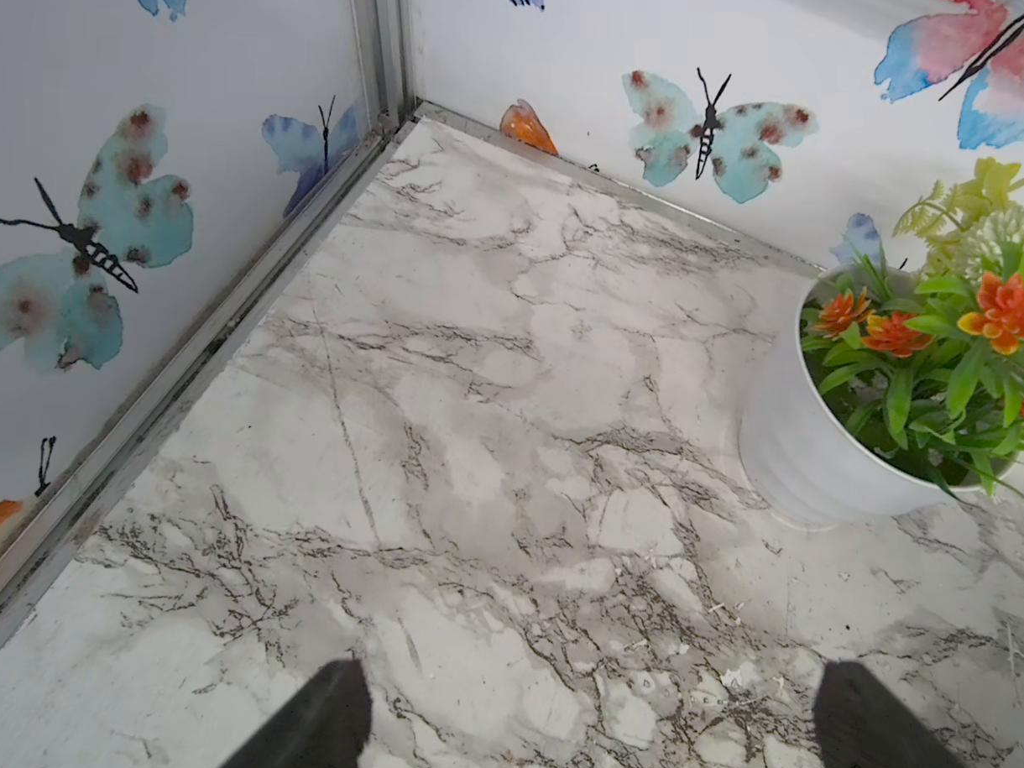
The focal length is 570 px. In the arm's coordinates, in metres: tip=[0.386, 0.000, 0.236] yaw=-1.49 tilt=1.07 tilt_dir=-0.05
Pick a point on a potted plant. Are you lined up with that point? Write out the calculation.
Potted plant: pixel (912, 387)
Going straight down, the gripper lands at: (486, 736)
Error right in the image ≈ 0.169 m
Error up in the image ≈ 0.123 m
Image right, in the arm's axes = (cos(yaw), sin(yaw)) = (cos(-1.49), sin(-1.49)) = (0.081, -0.997)
Image up, in the arm's axes = (-sin(yaw), cos(yaw)) = (0.997, 0.081)
Move = error right × image right + error up × image up = 0.169 × (0.081, -0.997) + 0.123 × (0.997, 0.081) = (0.136, -0.159) m
Goal = tip + move = (0.386, 0.000) + (0.136, -0.159) = (0.522, -0.159) m
Distance to move = √(0.136² + (-0.159)²) = 0.209 m
Lined up (within 0.02 m)? 0.209 ≥ 0.02, so no
